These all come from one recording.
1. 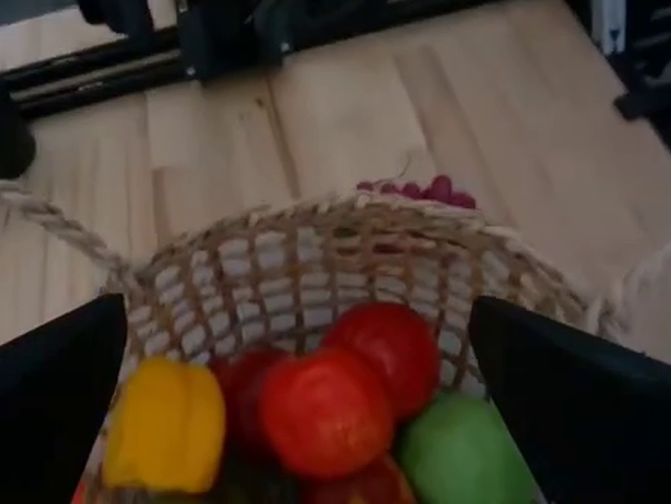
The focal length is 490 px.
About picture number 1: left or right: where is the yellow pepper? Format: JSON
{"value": "left"}
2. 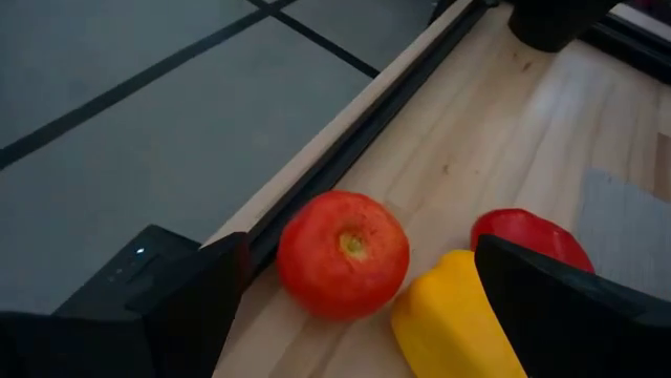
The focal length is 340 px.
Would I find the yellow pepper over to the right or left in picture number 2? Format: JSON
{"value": "right"}
